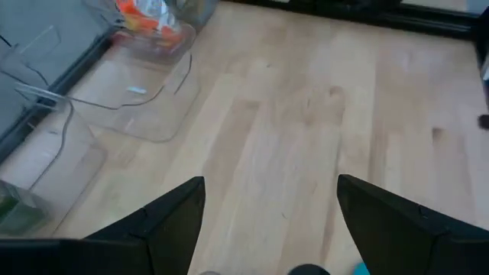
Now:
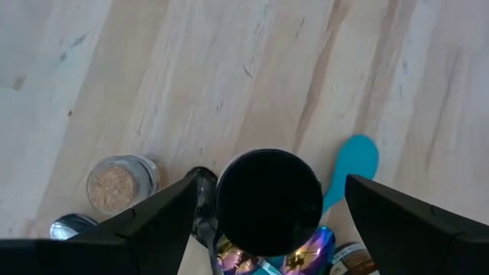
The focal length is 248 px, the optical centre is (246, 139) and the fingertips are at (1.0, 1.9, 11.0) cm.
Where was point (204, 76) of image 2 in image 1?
[255, 219]
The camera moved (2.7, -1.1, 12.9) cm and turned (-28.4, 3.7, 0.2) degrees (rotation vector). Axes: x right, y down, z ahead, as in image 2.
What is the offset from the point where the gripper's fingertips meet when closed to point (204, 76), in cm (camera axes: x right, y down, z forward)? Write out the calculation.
Same point in image 1: (255, 219)
Lens distortion: small
Without the rotation = (255, 219) rotated by (28.4, -3.7, -0.2) degrees = (239, 93)
Parallax in x = 239 - 204 = 35 px
Pixels from centre = 239 - 246 = -7 px
Depth = (focal length · move right - pixels from centre · move ahead) / parallax = (248 · 2.7 - (-7) · 12.9) / 35 = (669.6 - (-90.3)) / 35 = 759.9 / 35 = 21.7 cm
Right of the camera = (x - centre x) · depth / focal length = (204 - 246) · 21.7 / 248 = -3.7 cm
Down from the camera = (y - centre y) · depth / focal length = (76 - 139) · 21.7 / 248 = -5.5 cm
Offset = (right, down, depth) - fingertips = (-3.7, -5.5, 21.7) - (1.0, 1.9, 11.0) = (-4.7, -7.4, 10.7) cm
Between the fingers? no
